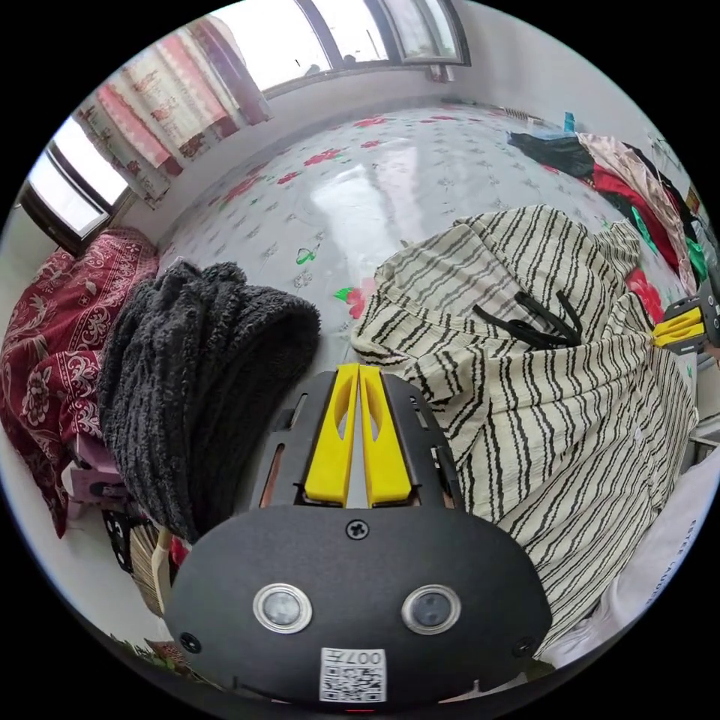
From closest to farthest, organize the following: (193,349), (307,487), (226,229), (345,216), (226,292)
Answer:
1. (307,487)
2. (193,349)
3. (226,292)
4. (345,216)
5. (226,229)

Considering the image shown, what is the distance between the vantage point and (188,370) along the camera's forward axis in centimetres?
12.3

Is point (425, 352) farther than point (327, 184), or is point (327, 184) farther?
point (327, 184)

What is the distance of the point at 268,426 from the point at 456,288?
0.872 ft

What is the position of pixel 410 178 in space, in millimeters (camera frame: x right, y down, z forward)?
(98, -374, 314)

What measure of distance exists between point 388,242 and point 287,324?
183 mm

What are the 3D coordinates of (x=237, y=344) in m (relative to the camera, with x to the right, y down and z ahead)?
(-0.108, -0.020, 0.165)

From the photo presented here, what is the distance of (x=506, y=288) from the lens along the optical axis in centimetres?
20.1

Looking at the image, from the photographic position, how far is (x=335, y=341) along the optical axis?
237 millimetres

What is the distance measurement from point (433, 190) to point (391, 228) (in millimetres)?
138

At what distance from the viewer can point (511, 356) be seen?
17.0cm

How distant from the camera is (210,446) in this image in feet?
0.553

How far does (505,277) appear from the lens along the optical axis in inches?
8.02

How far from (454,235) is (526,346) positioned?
15.9 cm

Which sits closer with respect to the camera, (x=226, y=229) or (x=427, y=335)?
(x=427, y=335)

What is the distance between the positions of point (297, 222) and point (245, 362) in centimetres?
31.3

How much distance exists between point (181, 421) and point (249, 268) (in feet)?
1.023

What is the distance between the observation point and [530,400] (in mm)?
157

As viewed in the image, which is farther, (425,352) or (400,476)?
(425,352)

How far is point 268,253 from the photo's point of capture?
0.327 meters

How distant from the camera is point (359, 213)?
1.002 feet

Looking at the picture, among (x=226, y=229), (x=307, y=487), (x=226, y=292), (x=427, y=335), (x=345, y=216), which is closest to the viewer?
(x=307, y=487)

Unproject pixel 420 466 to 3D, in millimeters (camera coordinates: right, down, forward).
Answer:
(21, 35, 68)
